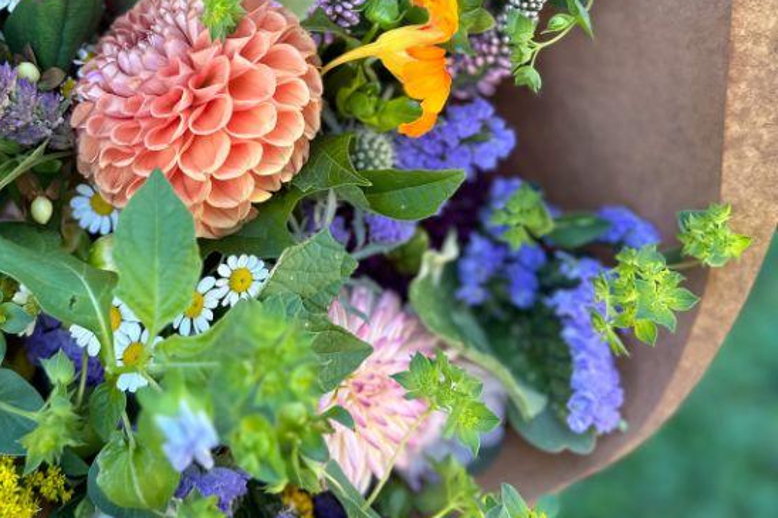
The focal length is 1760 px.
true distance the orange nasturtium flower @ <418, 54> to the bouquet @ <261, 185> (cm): 6.4
